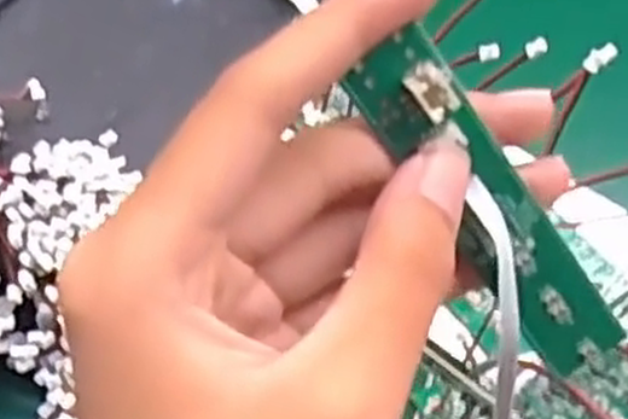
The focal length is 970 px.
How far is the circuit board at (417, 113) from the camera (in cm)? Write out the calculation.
Edge pixels: (372, 48), (584, 362)
Actual size ~ 7.4 cm
Size in the image = sqrt((584 - 372)**2 + (362 - 48)**2) = 379 px
Depth = focal length * actual size / size in the image = 970 * 7.4 / 379 = 18.9 cm
